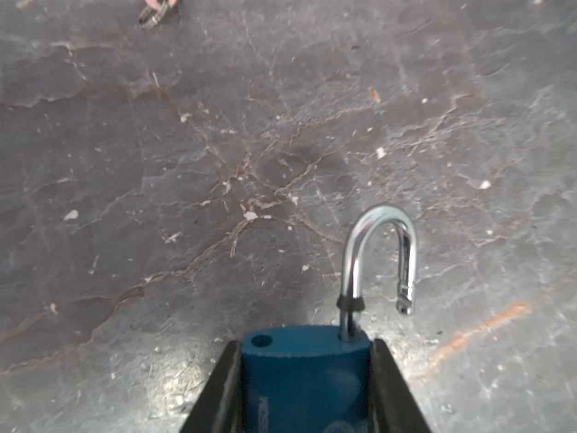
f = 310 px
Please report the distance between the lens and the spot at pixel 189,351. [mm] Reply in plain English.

I'd estimate 135 mm.

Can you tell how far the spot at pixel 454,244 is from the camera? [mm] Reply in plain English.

About 142 mm from the camera.

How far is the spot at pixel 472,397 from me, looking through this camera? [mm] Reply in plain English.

Estimated at 145 mm.

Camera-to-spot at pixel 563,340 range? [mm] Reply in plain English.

About 147 mm.

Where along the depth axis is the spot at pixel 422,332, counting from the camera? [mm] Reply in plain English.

Roughly 142 mm from the viewpoint.

